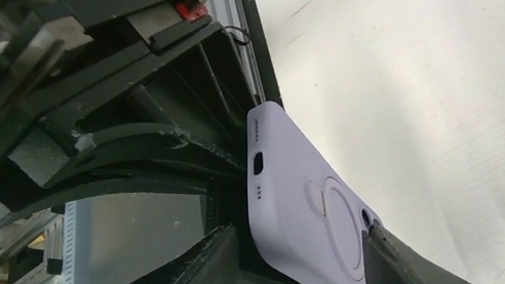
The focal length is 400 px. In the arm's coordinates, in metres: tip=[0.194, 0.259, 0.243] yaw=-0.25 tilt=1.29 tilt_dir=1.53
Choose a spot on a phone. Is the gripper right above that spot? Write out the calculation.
Phone: pixel (308, 219)
Going straight down, the gripper lands at: (300, 234)
Offset right in the image ~ -0.006 m
Offset up in the image ~ 0.010 m
Image right, in the arm's axes = (cos(yaw), sin(yaw)) = (cos(-0.25), sin(-0.25)) = (0.969, -0.247)
Image up, in the arm's axes = (-sin(yaw), cos(yaw)) = (0.247, 0.969)
Move = offset right * image right + offset up * image up = -0.006 * (0.969, -0.247) + 0.010 * (0.247, 0.969) = (-0.003, 0.011) m
Target = tip + move = (0.194, 0.259) + (-0.003, 0.011) = (0.191, 0.270) m
Distance to move = sqrt((-0.003)**2 + 0.011**2) = 0.011 m
Lined up (within 0.02 m)? 0.011 < 0.02, so yes
